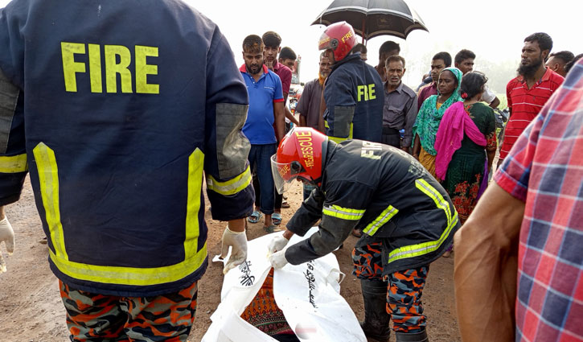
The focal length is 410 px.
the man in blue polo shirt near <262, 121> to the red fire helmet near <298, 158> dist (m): 1.31
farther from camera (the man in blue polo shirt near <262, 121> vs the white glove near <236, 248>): man in blue polo shirt
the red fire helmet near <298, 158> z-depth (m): 1.80
